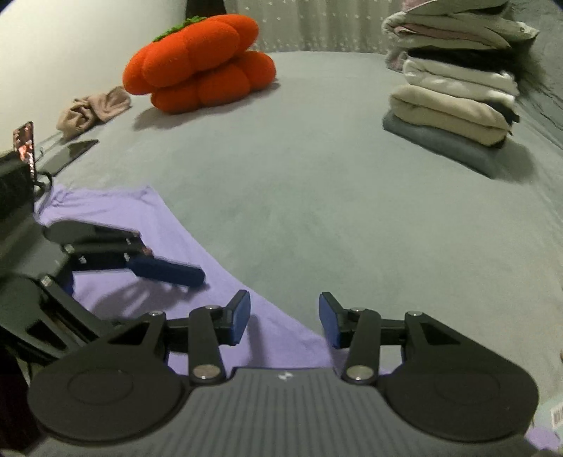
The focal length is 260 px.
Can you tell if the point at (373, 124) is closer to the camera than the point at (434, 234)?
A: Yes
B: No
B
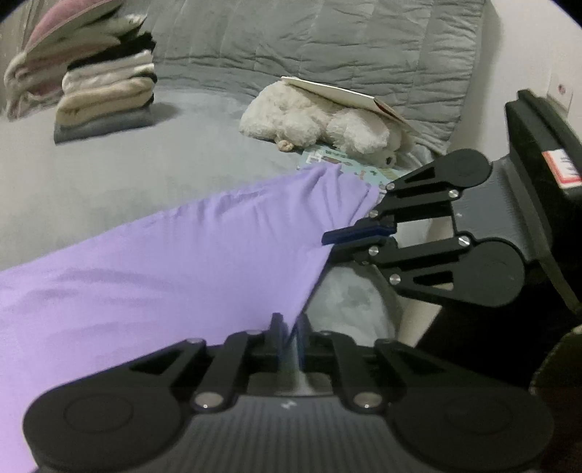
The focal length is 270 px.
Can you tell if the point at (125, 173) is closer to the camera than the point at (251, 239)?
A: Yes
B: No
B
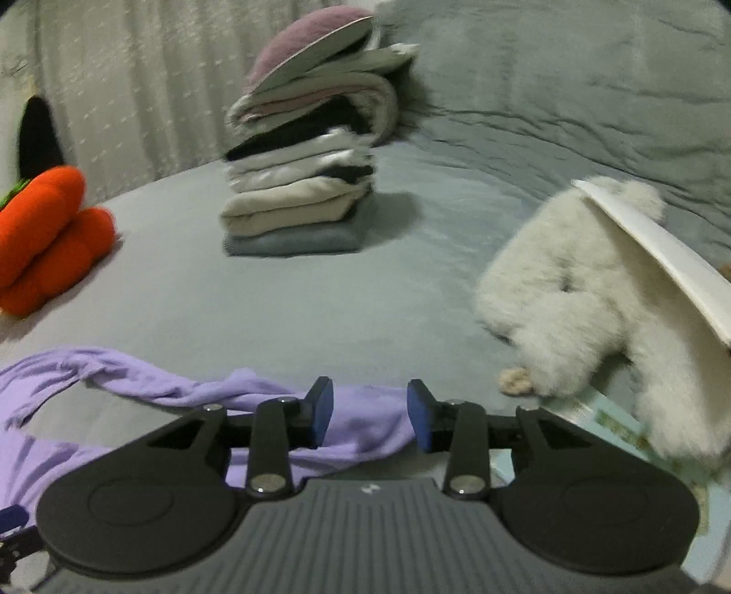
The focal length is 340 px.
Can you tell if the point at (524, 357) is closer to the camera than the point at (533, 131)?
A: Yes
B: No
A
